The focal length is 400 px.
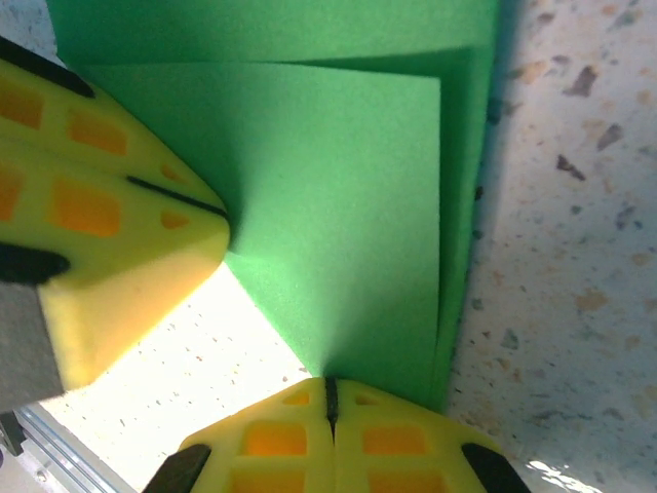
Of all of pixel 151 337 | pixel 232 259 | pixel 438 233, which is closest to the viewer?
pixel 438 233

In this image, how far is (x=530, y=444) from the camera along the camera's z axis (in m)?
0.071

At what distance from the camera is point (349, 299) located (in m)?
0.077

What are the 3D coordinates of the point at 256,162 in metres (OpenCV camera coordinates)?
(-0.014, -0.016, 0.075)

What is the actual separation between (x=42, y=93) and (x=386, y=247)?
65 millimetres

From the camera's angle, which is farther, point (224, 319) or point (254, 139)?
point (224, 319)

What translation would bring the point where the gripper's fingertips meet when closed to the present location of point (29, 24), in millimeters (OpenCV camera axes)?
(-76, -91, 6)

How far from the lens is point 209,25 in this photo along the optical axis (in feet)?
0.223

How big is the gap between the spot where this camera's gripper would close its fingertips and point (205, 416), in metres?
0.065

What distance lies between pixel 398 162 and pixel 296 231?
0.084ft

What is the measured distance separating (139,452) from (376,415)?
16.8 cm

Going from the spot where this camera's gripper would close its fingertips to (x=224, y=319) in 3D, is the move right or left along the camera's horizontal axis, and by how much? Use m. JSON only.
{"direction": "left", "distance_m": 0.029}

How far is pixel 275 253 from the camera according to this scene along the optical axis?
3.27 inches

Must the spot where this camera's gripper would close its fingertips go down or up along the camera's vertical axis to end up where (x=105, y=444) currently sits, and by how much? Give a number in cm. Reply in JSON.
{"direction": "down", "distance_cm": 7.0}

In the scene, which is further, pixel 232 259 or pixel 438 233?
pixel 232 259

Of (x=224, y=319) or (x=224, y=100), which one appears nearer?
(x=224, y=100)

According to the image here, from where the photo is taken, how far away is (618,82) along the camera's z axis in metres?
0.045

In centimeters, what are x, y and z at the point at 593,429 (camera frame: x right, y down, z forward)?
(4.2, 2.9, 6.4)

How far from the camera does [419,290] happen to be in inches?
2.67

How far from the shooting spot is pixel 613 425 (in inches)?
2.43

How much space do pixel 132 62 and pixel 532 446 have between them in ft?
0.350

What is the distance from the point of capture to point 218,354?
11.5 cm

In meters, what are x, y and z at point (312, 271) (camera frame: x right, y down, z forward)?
(-0.003, 0.004, 0.079)

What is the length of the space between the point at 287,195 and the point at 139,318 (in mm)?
35

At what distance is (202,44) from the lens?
71 millimetres

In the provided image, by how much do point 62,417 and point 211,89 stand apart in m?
0.255

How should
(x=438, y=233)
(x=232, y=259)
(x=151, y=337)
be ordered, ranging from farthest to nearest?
1. (x=151, y=337)
2. (x=232, y=259)
3. (x=438, y=233)
